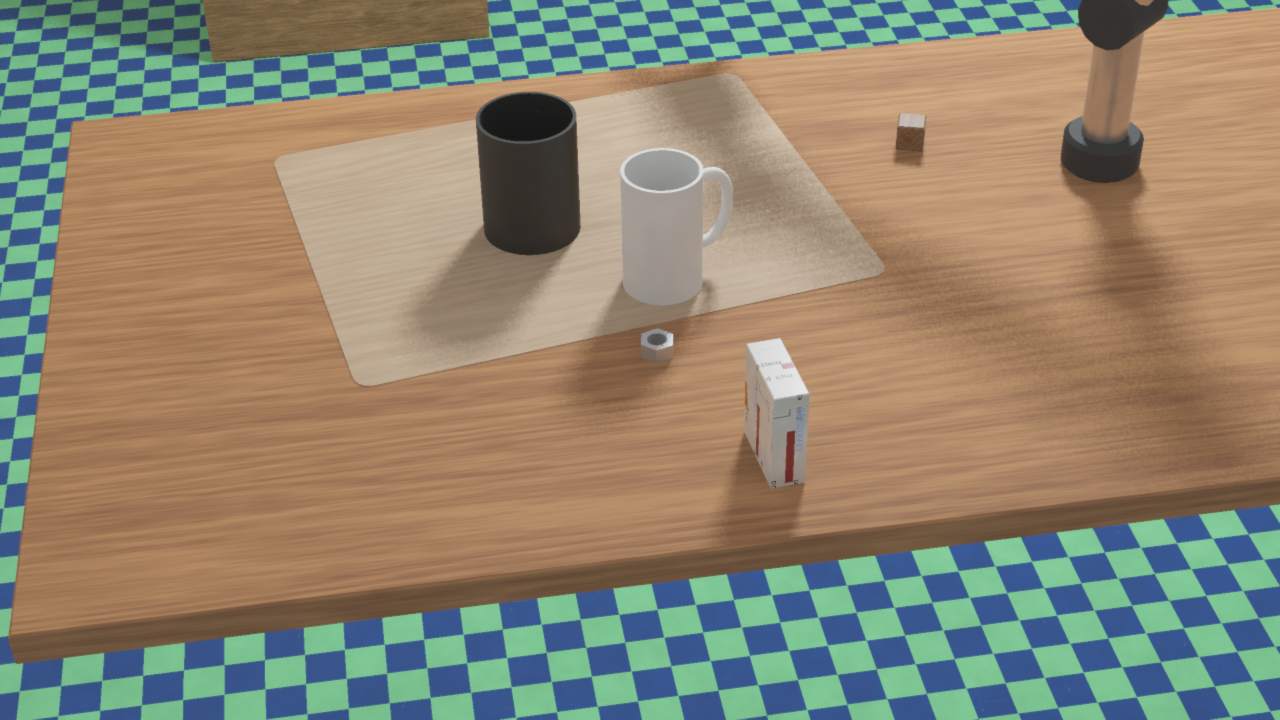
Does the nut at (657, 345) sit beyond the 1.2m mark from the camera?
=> yes
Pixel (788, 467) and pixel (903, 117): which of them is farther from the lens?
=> pixel (903, 117)
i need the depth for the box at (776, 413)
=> approx. 1.42m
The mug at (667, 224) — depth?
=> approx. 1.60m
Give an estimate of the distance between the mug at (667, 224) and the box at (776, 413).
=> approx. 0.24m
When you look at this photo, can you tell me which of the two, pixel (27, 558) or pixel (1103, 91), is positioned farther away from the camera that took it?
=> pixel (1103, 91)
